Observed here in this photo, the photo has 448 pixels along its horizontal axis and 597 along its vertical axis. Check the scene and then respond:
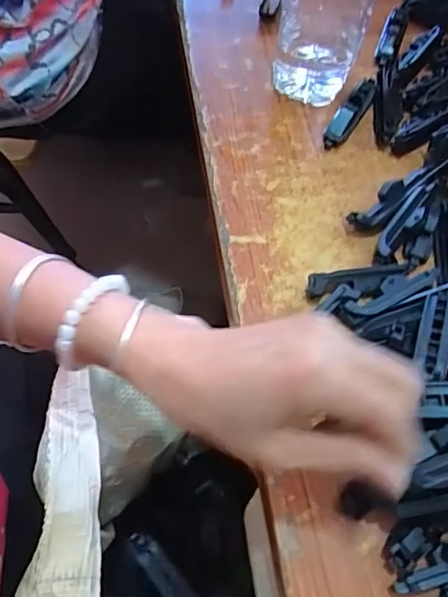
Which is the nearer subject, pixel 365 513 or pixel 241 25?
pixel 365 513

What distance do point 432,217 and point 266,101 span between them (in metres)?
0.171

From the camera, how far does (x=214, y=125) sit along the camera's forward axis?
40.7cm

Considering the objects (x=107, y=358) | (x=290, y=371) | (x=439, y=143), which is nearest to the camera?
(x=290, y=371)

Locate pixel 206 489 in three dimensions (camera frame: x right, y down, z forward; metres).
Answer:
(-0.019, 0.198, 0.516)

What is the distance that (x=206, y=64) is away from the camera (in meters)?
0.434

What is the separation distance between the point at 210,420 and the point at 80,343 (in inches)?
3.32

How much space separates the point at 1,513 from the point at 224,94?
0.352m

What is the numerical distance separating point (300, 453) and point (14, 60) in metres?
0.509

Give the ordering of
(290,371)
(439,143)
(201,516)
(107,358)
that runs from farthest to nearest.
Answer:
(201,516)
(439,143)
(107,358)
(290,371)

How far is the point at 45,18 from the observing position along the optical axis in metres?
0.513

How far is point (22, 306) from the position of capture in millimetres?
274

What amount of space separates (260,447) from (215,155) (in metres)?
0.258

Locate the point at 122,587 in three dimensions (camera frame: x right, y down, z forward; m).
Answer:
(-0.102, 0.290, 0.497)

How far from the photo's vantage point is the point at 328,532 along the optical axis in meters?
0.282

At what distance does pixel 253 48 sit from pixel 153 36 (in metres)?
0.328

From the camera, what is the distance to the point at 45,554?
27.6 cm

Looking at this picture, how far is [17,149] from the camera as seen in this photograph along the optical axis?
2.375ft

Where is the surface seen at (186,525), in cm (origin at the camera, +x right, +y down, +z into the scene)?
(-3.9, 23.3, 51.0)

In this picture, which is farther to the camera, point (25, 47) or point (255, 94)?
point (25, 47)

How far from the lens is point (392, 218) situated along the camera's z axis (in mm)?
359

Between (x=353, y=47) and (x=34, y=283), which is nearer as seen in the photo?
(x=34, y=283)

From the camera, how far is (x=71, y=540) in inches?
11.10
